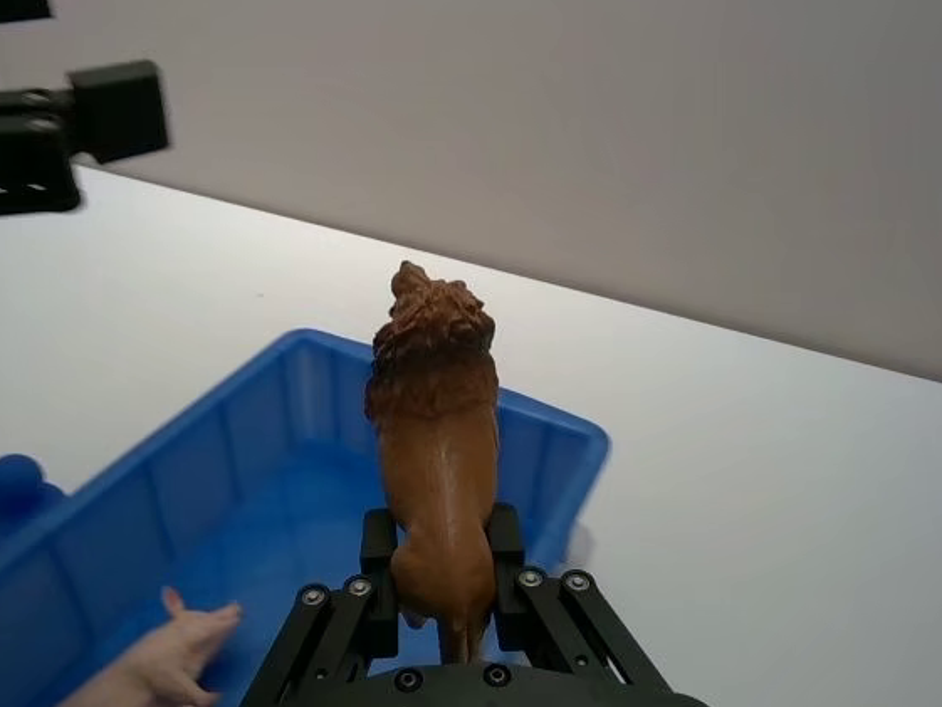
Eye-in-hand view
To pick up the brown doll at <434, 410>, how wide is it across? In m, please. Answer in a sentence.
From the image, the width of the brown doll at <434, 410> is estimated at 0.029 metres.
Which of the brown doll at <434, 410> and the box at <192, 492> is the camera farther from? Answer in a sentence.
Seen from the camera, of the brown doll at <434, 410> and the box at <192, 492> the further one is the box.
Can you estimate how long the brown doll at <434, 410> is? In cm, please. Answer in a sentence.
The object referred to as the brown doll at <434, 410> is roughly 8.0 centimetres long.
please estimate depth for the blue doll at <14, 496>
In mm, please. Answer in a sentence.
The blue doll at <14, 496> lies at roughly 307 millimetres from the camera.
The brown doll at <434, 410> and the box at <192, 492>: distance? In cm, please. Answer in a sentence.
The Euclidean distance from the brown doll at <434, 410> to the box at <192, 492> measures 18.8 centimetres.
